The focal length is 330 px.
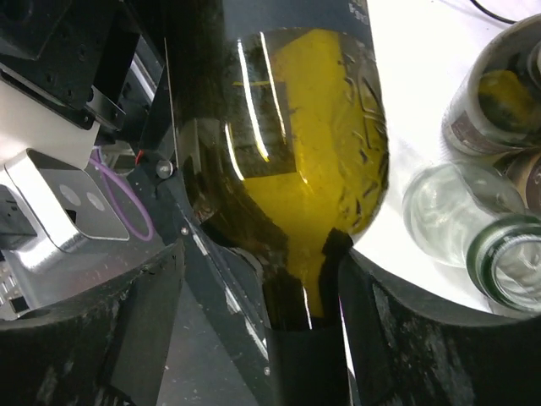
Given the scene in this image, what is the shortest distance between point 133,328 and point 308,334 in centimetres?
5.4

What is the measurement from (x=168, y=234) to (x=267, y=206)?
0.46 m

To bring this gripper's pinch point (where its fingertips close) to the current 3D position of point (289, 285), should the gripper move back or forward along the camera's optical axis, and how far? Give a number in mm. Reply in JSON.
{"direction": "back", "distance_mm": 40}

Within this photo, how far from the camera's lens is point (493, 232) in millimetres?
110

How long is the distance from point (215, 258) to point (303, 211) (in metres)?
0.42

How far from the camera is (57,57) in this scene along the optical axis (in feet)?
0.34

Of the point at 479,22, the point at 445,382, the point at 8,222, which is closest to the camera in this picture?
the point at 445,382

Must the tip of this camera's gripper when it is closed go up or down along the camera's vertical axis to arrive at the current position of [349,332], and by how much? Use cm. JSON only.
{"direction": "down", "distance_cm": 2.5}

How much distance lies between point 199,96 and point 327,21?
4.7cm

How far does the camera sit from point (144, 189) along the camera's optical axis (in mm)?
536

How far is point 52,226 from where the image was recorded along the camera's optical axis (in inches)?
4.32

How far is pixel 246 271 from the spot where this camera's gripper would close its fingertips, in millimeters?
345

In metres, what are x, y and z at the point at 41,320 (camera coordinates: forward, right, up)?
(0.066, -0.047, -0.023)

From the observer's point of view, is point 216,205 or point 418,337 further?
point 216,205

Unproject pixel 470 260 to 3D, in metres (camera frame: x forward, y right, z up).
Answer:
(0.115, 0.069, -0.019)

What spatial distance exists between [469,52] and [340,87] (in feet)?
1.12

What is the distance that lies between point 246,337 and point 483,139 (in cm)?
40.1

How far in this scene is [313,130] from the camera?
0.10 metres

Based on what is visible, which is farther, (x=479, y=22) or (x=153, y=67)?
(x=153, y=67)

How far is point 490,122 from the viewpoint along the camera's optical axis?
20.1 centimetres

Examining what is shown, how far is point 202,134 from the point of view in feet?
0.35

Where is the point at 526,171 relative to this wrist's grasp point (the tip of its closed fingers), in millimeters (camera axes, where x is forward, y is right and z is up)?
(84, 187, 44)

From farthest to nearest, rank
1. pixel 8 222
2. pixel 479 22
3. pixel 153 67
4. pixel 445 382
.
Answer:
pixel 153 67
pixel 479 22
pixel 8 222
pixel 445 382

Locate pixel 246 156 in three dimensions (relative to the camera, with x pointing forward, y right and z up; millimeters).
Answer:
(101, -8, 14)

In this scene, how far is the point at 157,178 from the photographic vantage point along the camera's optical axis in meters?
0.52

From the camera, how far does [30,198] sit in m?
0.11

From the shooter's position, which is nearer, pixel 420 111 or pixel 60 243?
pixel 60 243
